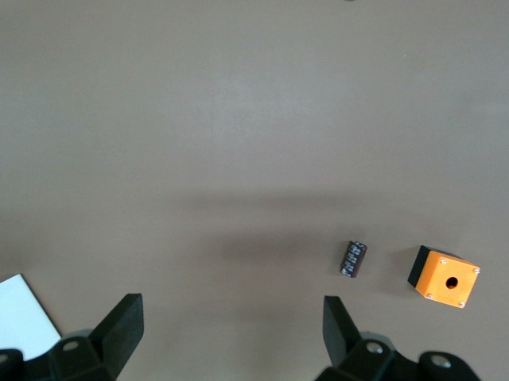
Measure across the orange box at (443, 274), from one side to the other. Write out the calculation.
Real size ≈ 8.3 cm
Edge pixels: (433, 300), (451, 255)
Size in the image = √((451 - 433)² + (300 - 255)²) = 48 px
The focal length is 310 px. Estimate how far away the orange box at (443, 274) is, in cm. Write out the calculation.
Distance from the camera = focal length · real size / size in the image = 310 · 8.3 / 48 = 53.6 cm
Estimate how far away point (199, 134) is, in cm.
54.4
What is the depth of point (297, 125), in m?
0.538
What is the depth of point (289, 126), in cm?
53.9
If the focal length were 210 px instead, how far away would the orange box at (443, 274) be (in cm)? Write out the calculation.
Distance from the camera = focal length · real size / size in the image = 210 · 8.3 / 48 = 36.3 cm
